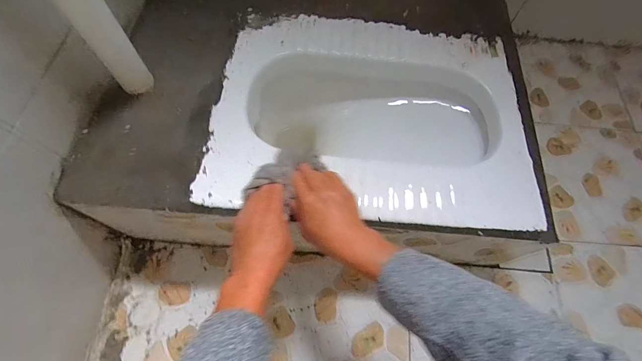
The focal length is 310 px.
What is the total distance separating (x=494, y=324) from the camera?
25.8 centimetres

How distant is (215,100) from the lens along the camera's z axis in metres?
0.538

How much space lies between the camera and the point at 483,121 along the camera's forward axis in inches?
22.99

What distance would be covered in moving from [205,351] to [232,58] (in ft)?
1.586

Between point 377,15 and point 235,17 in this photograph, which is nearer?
point 235,17

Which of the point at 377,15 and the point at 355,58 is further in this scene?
the point at 377,15

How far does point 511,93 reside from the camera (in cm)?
57.2

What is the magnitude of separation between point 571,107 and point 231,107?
0.848 metres

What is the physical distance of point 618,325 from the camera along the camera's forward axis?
22.74 inches

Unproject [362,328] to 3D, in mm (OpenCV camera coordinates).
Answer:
(79, 278, 579)

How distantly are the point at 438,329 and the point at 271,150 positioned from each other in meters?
0.339

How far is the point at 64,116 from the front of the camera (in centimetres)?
46.7

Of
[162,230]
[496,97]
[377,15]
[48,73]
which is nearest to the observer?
[48,73]

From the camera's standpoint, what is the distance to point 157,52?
1.860 feet

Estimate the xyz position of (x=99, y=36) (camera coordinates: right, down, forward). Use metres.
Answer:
(-0.305, -0.199, 0.449)

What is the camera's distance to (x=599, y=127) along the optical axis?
0.761 meters

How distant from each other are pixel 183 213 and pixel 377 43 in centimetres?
46.8

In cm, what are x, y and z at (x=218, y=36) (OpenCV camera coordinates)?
(-19.0, -26.8, 59.4)

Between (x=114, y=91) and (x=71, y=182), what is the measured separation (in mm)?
163

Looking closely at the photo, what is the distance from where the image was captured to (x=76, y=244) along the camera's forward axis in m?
0.504

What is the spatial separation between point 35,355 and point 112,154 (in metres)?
0.303

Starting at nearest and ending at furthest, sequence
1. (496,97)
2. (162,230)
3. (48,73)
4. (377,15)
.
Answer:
(48,73), (496,97), (162,230), (377,15)

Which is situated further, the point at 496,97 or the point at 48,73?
the point at 496,97
